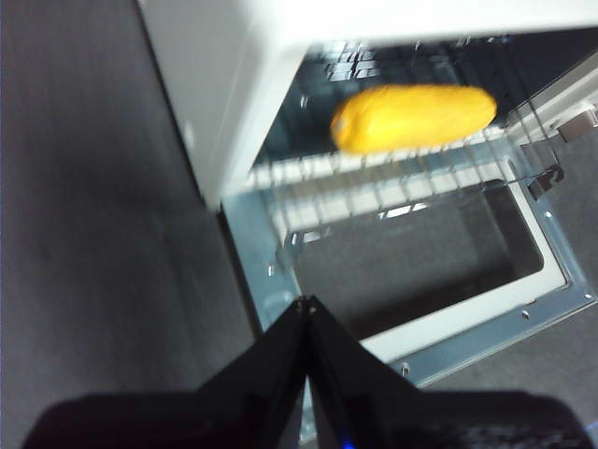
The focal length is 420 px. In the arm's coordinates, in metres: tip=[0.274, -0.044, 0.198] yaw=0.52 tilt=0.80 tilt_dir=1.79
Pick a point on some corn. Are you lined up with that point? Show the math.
Corn: pixel (413, 119)
Spot straight below the gripper: (225, 371)
Offset right in the image ≈ 0.092 m
Offset up in the image ≈ 0.144 m
Image right, in the arm's axes = (cos(yaw), sin(yaw)) = (cos(0.52), sin(0.52)) = (0.868, 0.497)
Image up, in the arm's axes = (-sin(yaw), cos(yaw)) = (-0.497, 0.868)
Move = offset right × image right + offset up × image up = 0.092 × (0.868, 0.497) + 0.144 × (-0.497, 0.868) = (0.008, 0.171) m
Goal = tip + move = (0.274, -0.044) + (0.008, 0.171) = (0.282, 0.127) m
Length of the move = √(0.008² + 0.171²) = 0.171 m
Lined up (within 0.02 m)? 0.171 ≥ 0.02, so no
